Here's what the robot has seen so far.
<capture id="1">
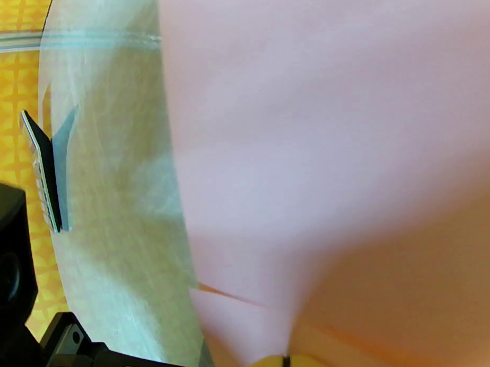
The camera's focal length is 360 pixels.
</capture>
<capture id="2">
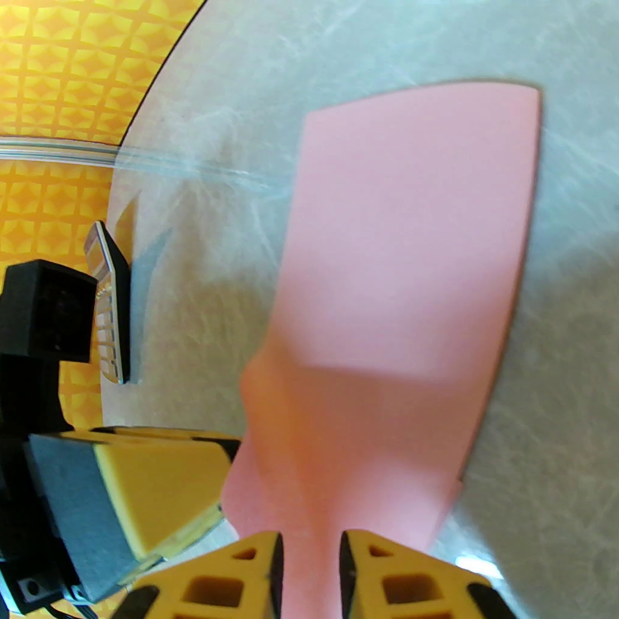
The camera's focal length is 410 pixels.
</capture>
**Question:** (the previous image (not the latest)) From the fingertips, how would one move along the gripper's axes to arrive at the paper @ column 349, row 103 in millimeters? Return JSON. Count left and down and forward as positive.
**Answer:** {"left_mm": -11, "down_mm": -67, "forward_mm": 11}

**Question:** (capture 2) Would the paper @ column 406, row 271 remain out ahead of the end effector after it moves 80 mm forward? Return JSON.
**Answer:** {"answer": false}

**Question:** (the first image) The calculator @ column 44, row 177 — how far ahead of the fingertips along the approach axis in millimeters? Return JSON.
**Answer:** {"answer_mm": 292}

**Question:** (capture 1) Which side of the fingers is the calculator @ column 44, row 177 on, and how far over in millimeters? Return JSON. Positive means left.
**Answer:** {"left_mm": 316}

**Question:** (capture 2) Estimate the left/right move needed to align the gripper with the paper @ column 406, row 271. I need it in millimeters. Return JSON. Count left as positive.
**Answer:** {"left_mm": -27}

